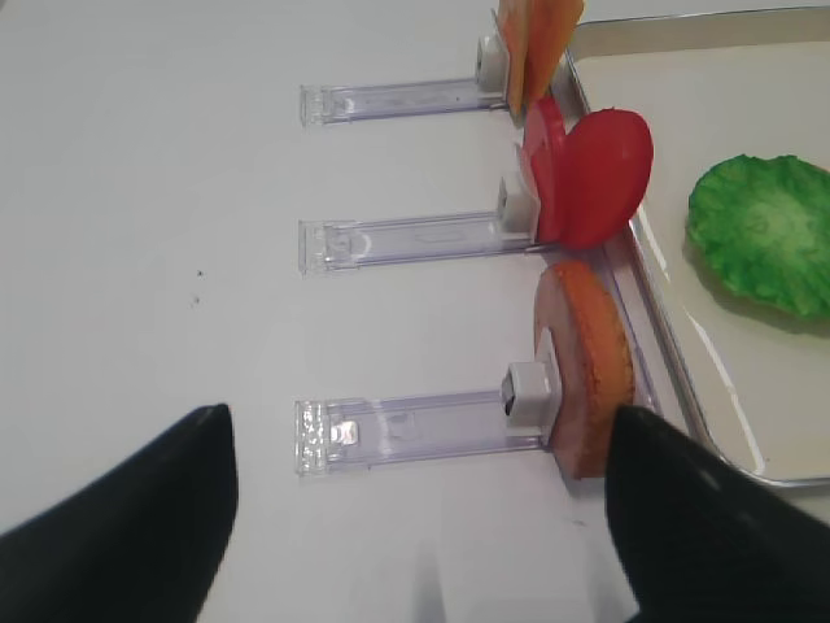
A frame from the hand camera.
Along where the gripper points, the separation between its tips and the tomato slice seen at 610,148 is 226 mm.
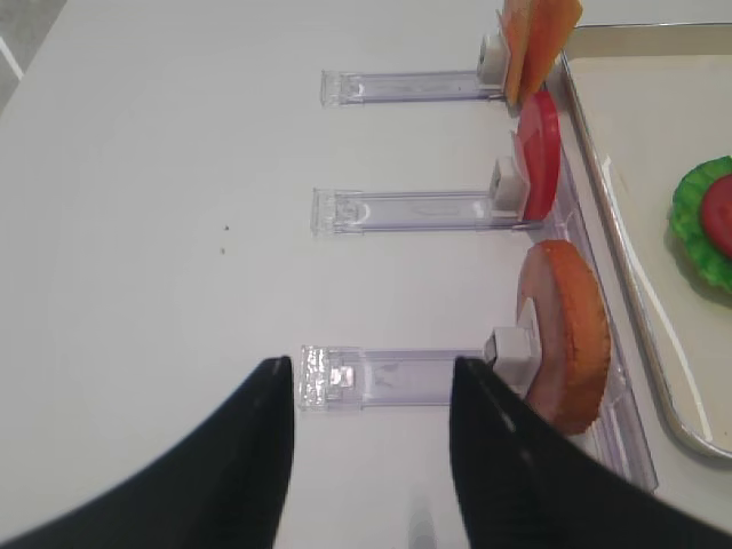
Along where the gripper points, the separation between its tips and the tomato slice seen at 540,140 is 229 mm.
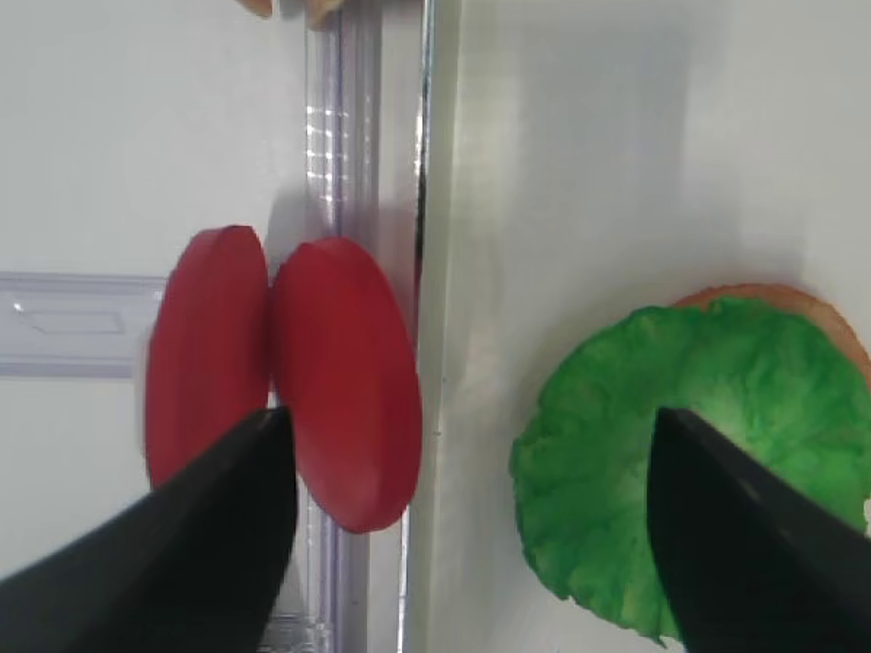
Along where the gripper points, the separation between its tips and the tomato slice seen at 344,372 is 51 mm.
